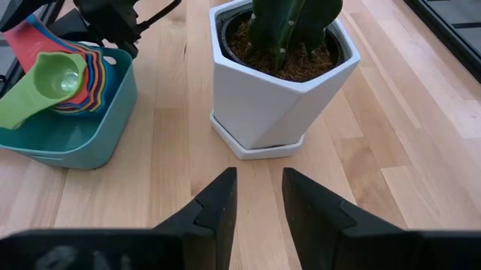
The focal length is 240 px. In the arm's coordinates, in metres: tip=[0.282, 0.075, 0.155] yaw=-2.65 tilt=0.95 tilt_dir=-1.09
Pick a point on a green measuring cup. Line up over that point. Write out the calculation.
Green measuring cup: at (50, 82)
Spot straight below the gripper: (247, 243)
Gap right in the image ≈ -0.205 m
Gap up in the image ≈ 0.136 m
Image right, in the arm's axes = (cos(yaw), sin(yaw)) = (cos(-2.65), sin(-2.65)) = (-0.882, -0.472)
Image up, in the arm's axes = (-sin(yaw), cos(yaw)) = (0.472, -0.882)
Move = gap right * image right + gap up * image up = -0.205 * (-0.882, -0.472) + 0.136 * (0.472, -0.882) = (0.245, -0.023) m
Goal = tip + move = (0.282, 0.075) + (0.245, -0.023) = (0.527, 0.052) m
Length of the move = sqrt(0.245^2 + (-0.023)^2) = 0.246 m
Lined up to begin with (within 0.02 m)? 0.246 >= 0.02, so no
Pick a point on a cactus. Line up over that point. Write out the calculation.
Cactus: at (288, 22)
Spot straight below the gripper: (247, 243)
Gap right in the image ≈ 0.024 m
Gap up in the image ≈ 0.122 m
Image right, in the arm's axes = (cos(yaw), sin(yaw)) = (cos(-2.65), sin(-2.65)) = (-0.882, -0.472)
Image up, in the arm's axes = (-sin(yaw), cos(yaw)) = (0.472, -0.882)
Move = gap right * image right + gap up * image up = 0.024 * (-0.882, -0.472) + 0.122 * (0.472, -0.882) = (0.036, -0.119) m
Goal = tip + move = (0.282, 0.075) + (0.036, -0.119) = (0.318, -0.044) m
Length of the move = sqrt(0.036^2 + (-0.119)^2) = 0.124 m
Lined up to begin with (within 0.02 m)? 0.124 >= 0.02, so no
